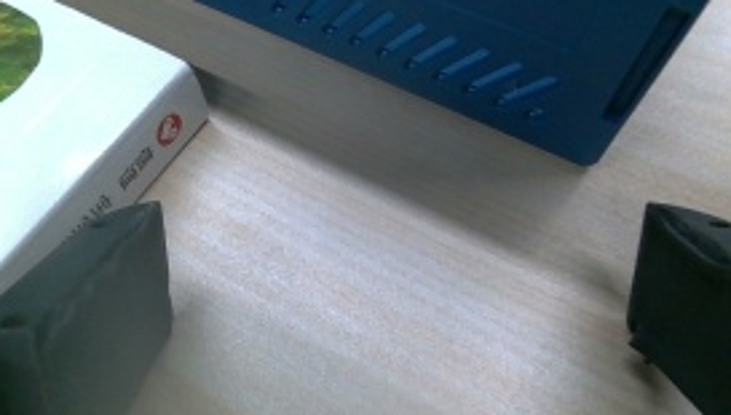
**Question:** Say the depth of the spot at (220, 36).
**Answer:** About 13.3 centimeters

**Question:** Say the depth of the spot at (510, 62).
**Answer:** About 10.5 centimeters

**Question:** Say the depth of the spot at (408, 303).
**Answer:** About 10.4 centimeters

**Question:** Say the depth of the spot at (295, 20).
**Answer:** About 12.4 centimeters

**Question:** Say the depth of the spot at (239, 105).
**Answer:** About 12.4 centimeters

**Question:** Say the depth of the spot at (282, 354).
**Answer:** About 9.9 centimeters

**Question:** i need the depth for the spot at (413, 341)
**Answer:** About 10.1 centimeters

